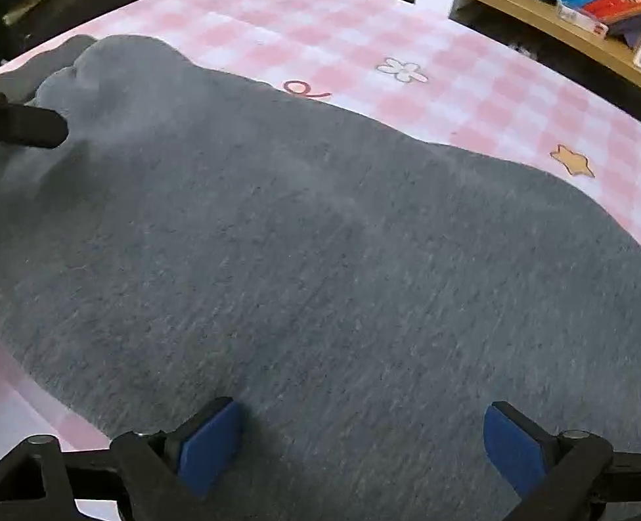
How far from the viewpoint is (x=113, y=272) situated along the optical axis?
0.489 feet

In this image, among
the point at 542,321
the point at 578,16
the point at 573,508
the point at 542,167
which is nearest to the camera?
the point at 573,508

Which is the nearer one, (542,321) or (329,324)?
(329,324)

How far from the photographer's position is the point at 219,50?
33.2 centimetres

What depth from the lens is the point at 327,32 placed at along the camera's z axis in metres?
0.375

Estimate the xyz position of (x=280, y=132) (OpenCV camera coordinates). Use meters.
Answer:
(-0.017, -0.052, 0.194)

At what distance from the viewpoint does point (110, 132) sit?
0.587 feet

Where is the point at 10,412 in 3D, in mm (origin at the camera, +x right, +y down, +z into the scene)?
(-118, 54, 152)

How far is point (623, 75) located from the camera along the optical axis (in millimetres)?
392

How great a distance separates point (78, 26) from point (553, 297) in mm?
401

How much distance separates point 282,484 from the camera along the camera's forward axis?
0.125 metres

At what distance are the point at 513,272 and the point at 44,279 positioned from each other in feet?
0.548

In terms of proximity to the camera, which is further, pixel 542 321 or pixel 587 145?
pixel 587 145

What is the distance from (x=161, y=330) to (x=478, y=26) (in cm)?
48.4

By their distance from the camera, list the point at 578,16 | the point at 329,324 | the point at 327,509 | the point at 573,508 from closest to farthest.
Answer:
the point at 573,508 → the point at 327,509 → the point at 329,324 → the point at 578,16

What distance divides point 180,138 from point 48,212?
0.187 ft

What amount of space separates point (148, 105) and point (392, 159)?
0.105m

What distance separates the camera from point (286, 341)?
14.6 centimetres

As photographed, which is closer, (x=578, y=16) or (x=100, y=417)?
(x=100, y=417)

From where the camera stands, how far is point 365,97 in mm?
313

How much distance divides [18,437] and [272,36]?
32.6cm

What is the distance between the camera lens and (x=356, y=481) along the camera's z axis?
0.417 ft

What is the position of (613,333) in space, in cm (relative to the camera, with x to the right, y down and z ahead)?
(12.3, 3.0, 18.0)
